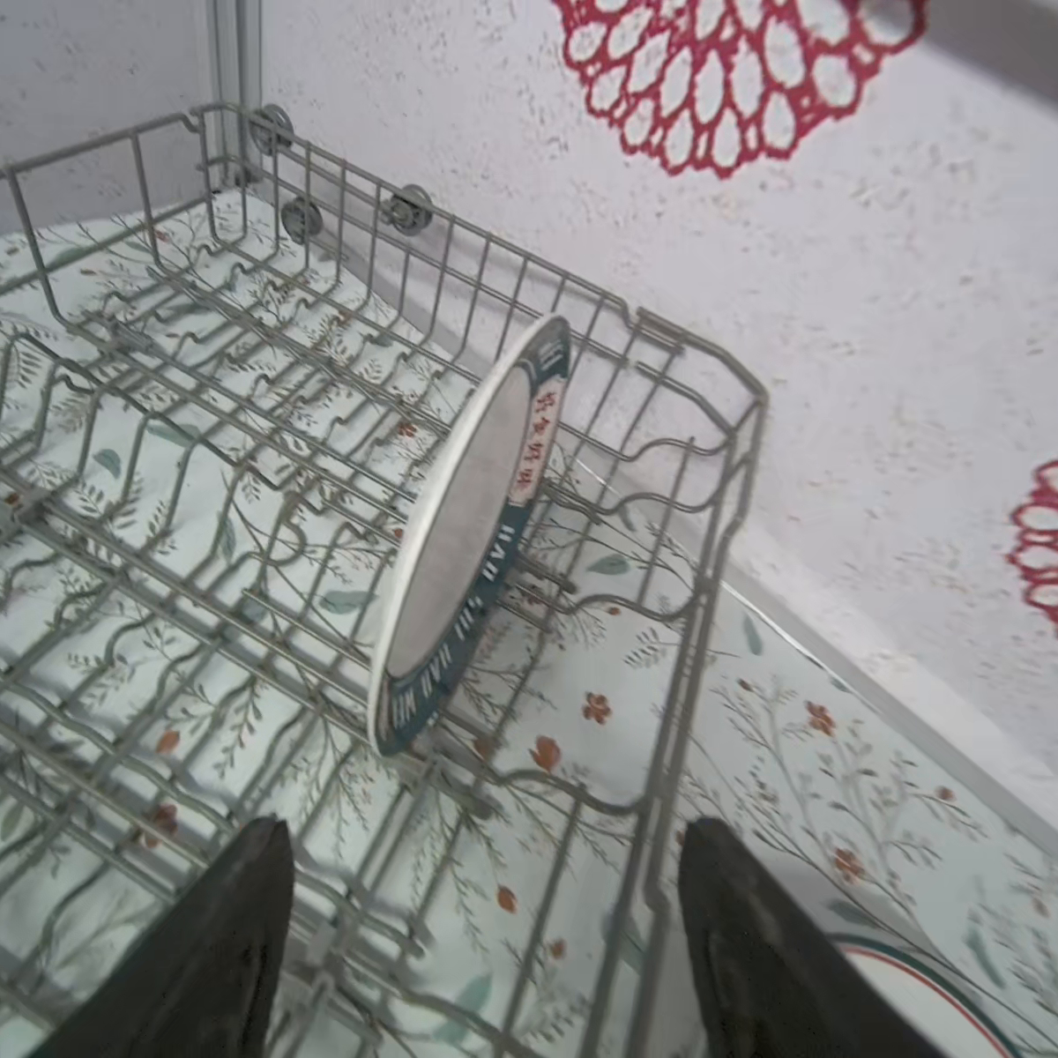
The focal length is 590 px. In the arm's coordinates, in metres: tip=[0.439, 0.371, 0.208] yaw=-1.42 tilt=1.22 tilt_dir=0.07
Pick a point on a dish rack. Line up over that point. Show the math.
Dish rack: at (14, 611)
Going straight down, the gripper lands at: (375, 996)
Offset right in the picture: about -0.183 m
Offset up in the picture: about 0.131 m
Picture right, in the arm's axes = (cos(yaw), sin(yaw)) = (cos(-1.42), sin(-1.42)) = (0.150, -0.989)
Picture up, in the arm's axes = (-sin(yaw), cos(yaw)) = (0.989, 0.150)
Move = offset right * picture right + offset up * picture up = -0.183 * (0.150, -0.989) + 0.131 * (0.989, 0.150) = (0.102, 0.201) m
Goal = tip + move = (0.439, 0.371) + (0.102, 0.201) = (0.541, 0.572) m
Length of the move = sqrt(0.102^2 + 0.201^2) = 0.225 m
Lined up before the move (within 0.02 m)? 0.225 >= 0.02, so no
